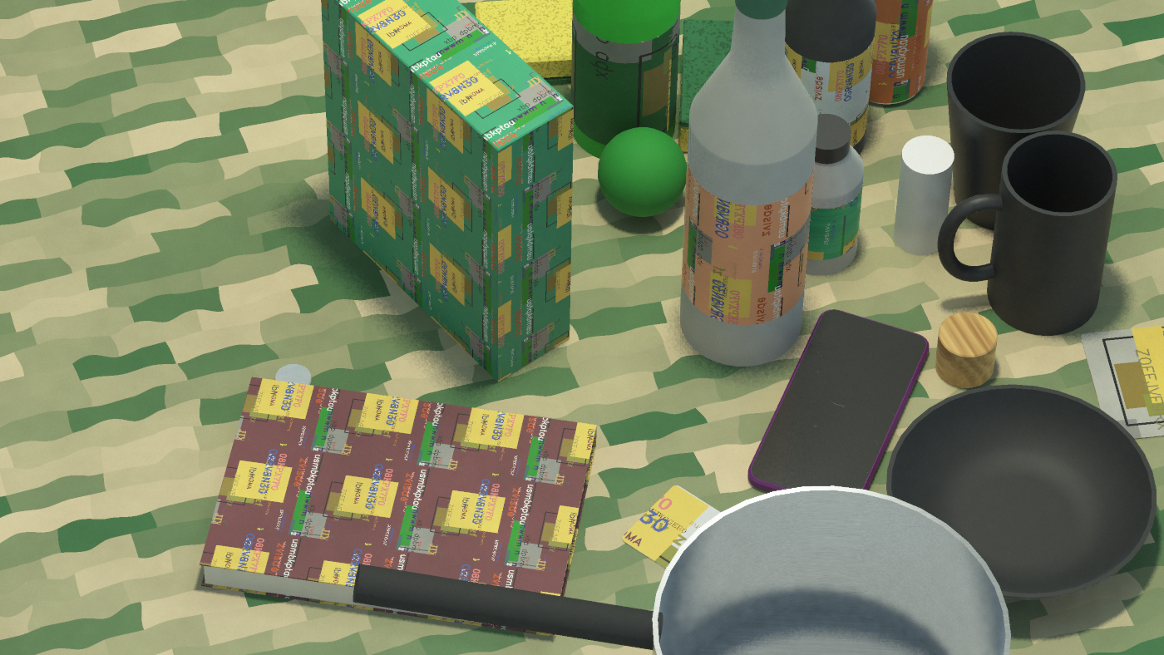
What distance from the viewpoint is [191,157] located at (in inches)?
113.70

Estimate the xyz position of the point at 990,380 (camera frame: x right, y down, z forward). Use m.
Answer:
(0.252, 0.033, 2.778)

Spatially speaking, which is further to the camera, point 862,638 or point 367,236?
point 367,236

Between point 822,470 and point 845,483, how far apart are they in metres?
0.02

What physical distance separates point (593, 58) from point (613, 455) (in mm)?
263

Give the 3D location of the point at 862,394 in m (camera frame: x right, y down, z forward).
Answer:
(0.172, 0.041, 2.759)

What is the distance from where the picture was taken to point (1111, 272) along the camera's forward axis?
283.6 cm

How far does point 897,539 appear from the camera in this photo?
259.2 cm

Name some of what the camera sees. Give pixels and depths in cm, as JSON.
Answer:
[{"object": "coin", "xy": [294, 374], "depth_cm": 277.1}, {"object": "bowl", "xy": [1029, 485], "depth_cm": 272.0}]

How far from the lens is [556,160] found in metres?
2.66

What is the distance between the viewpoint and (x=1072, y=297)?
2777 mm

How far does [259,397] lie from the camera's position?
2.73 meters

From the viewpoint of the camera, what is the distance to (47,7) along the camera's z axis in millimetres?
2972

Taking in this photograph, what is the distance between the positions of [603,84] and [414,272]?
6.84 inches

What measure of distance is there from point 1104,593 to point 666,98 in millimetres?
440

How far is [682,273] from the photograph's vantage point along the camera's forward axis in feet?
9.08
